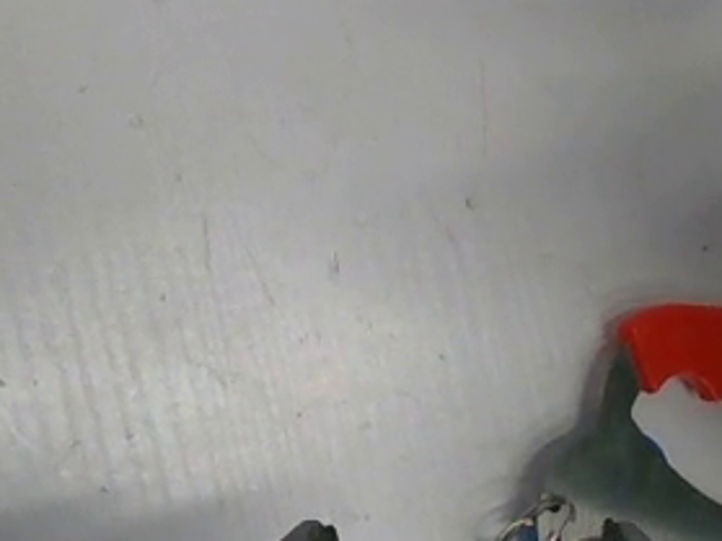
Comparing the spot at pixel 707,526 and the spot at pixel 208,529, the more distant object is the spot at pixel 707,526.
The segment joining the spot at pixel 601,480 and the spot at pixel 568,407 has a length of 21 millimetres.
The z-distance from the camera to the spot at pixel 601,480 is 251 millimetres.
